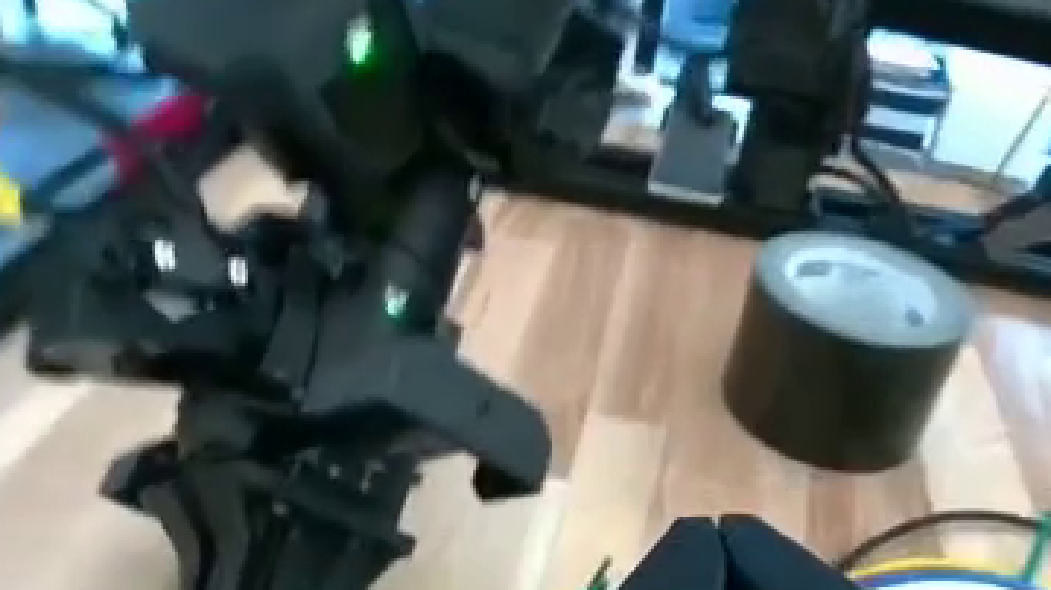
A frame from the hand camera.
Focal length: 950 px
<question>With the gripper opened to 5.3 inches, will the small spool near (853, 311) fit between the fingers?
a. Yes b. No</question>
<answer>a</answer>
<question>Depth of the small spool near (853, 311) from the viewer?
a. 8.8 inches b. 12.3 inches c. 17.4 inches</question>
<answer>c</answer>
